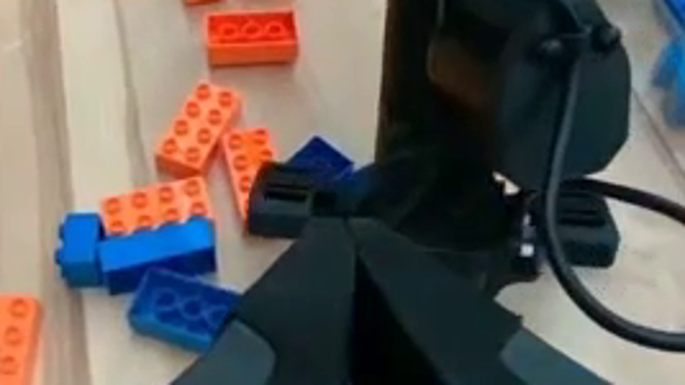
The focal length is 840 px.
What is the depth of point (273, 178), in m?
0.47
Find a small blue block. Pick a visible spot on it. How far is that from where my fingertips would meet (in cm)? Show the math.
Where the fingertips would meet: at (355, 243), depth ≈ 10.9 cm
Small blue block: at (175, 247), depth ≈ 46.6 cm
Forward = object depth − fingertip depth = 46.6 − 10.9 = 35.7 cm
Right of the fingertips ≈ -6.6 cm
Down from the fingertips ≈ 6.3 cm
Distance = √(forward² + right² + down²) = √(35.7² + (-6.6)² + 6.3²) = 36.8 cm
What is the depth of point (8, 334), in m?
0.45
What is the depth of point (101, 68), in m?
0.58
